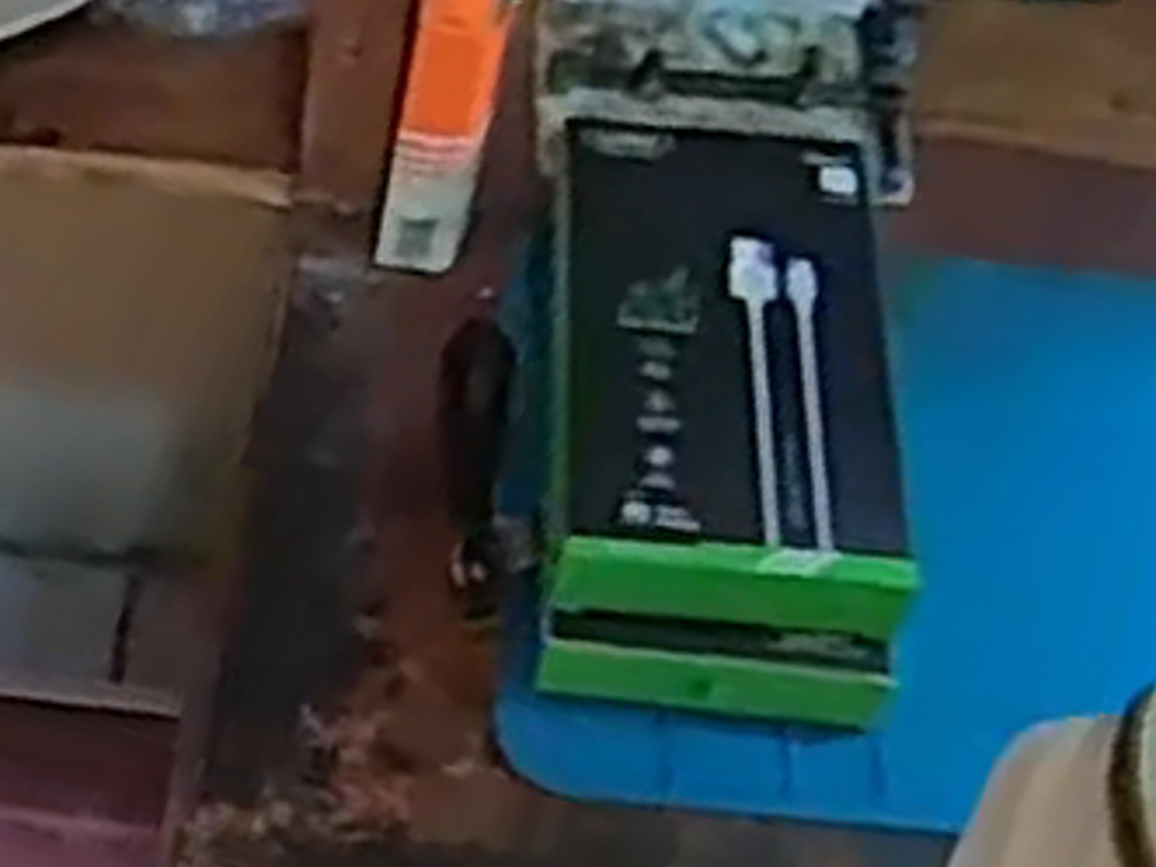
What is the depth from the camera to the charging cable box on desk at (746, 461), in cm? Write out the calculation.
Edges: (746, 134), (722, 719)
True size across the line of sight ≈ 16.5 cm
Size in the image = √((746 − 722)² + (719 − 134)²) = 585 px
Focal length ≈ 2190 px
Distance = focal length × true size / size in the image = 2190 × 16.5 / 585 = 61.8 cm
